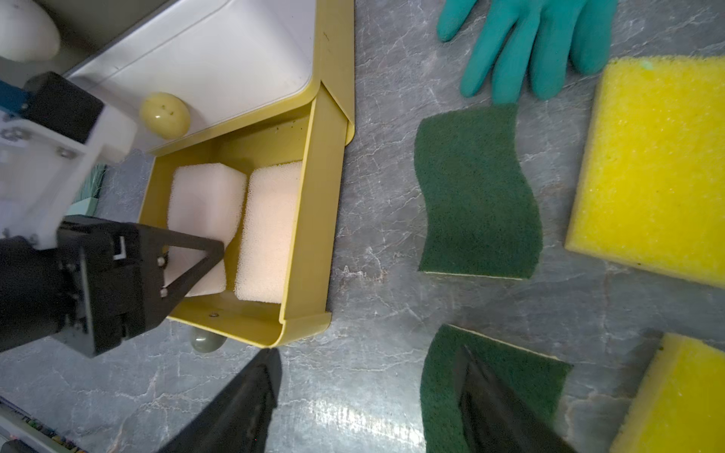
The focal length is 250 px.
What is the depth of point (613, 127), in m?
0.15
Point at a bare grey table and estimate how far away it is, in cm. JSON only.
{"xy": [373, 275], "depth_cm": 20.6}
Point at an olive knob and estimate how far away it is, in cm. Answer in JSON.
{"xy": [206, 341], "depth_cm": 21.0}
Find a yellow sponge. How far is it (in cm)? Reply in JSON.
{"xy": [659, 164], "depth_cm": 13.9}
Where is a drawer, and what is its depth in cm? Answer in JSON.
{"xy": [313, 219], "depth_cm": 19.3}
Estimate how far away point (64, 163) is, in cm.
13.2
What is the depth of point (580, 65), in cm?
17.1
